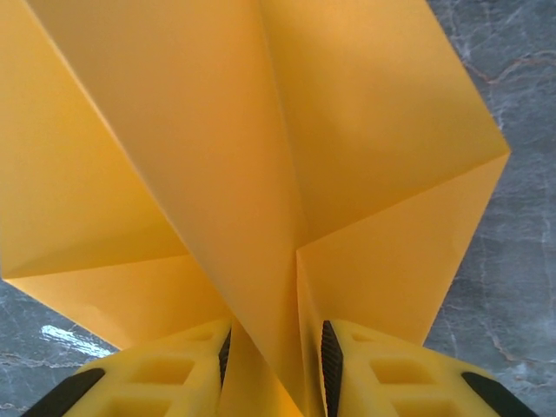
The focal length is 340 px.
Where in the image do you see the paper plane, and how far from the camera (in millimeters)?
[261, 130], 89 millimeters

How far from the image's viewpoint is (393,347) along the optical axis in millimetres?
72

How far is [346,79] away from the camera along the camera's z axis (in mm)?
85

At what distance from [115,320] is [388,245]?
9.1 centimetres

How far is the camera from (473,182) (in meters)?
0.087

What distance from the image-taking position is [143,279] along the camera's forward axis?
10.6 centimetres

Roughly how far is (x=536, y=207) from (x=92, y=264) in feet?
0.423

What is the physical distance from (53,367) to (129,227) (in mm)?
76

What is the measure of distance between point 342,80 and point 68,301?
0.364 feet

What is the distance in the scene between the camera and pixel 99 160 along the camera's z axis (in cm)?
10.0

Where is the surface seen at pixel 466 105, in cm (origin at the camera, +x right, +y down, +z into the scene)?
(4.5, -2.5, 8.3)

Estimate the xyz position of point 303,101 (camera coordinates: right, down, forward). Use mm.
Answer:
(6, -28, 89)

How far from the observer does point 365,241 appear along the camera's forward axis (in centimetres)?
9.5

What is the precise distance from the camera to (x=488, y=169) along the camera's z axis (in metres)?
0.086

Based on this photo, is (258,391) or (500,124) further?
(258,391)

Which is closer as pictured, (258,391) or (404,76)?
(404,76)

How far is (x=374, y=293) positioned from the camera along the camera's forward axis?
0.097 m
